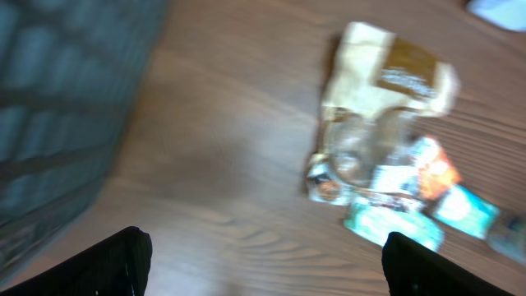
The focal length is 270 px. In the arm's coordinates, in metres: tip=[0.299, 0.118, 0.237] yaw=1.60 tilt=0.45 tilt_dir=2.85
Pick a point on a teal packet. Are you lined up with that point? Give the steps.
Teal packet: at (464, 212)
Spot straight below the gripper: (234, 168)
Gap right in the image ≈ 0.300 m
Gap up in the image ≈ -0.058 m
Image right, in the arm's axes = (cos(yaw), sin(yaw)) = (cos(1.60), sin(1.60)) = (-0.029, 1.000)
Image up, in the arm's axes = (-sin(yaw), cos(yaw)) = (-1.000, -0.029)
Move = gap right × image right + gap up × image up = 0.300 × (-0.029, 1.000) + (-0.058) × (-1.000, -0.029) = (0.049, 0.302) m
New position = tip + move = (0.299, 0.118) + (0.049, 0.302) = (0.348, 0.420) m
Distance to move = √(0.049² + 0.302²) = 0.306 m
Lined up (within 0.02 m)? 0.306 ≥ 0.02, so no
